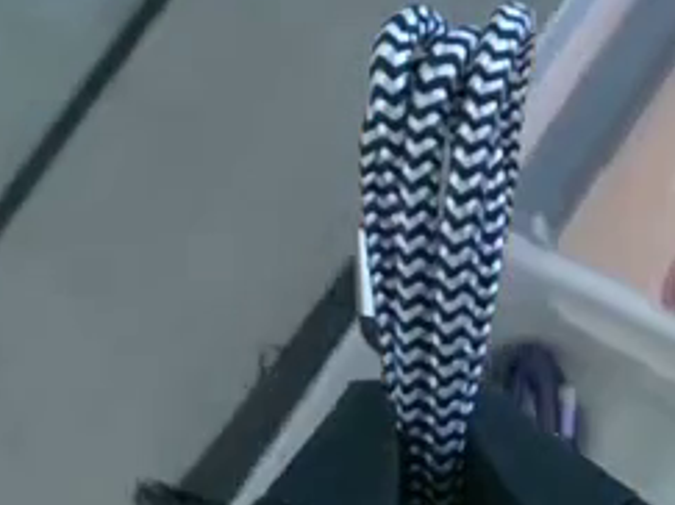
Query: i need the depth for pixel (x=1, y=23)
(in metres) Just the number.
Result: 2.16
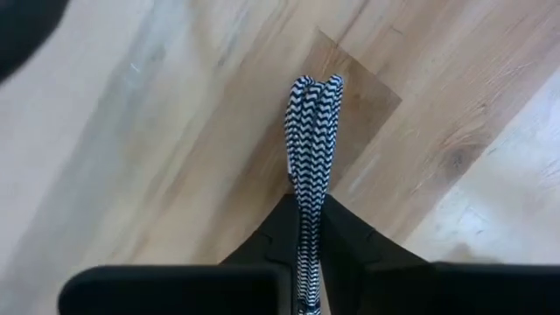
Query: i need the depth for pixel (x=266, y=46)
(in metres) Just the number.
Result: 0.10
